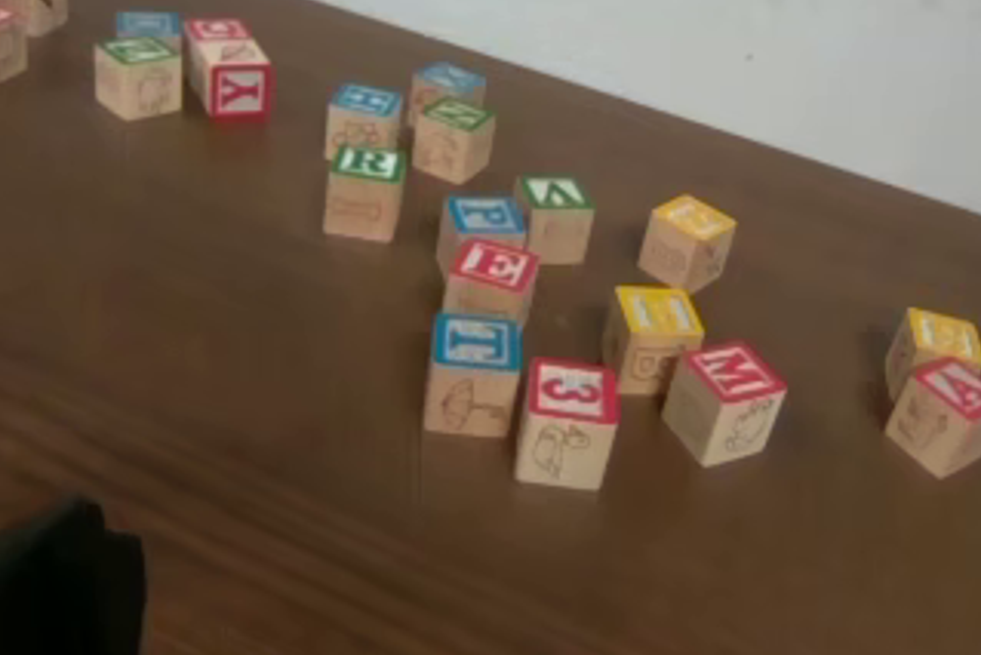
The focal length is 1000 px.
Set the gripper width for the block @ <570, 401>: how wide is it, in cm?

I'd estimate 3.0cm.

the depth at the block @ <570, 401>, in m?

It's roughly 0.332m from the lens.

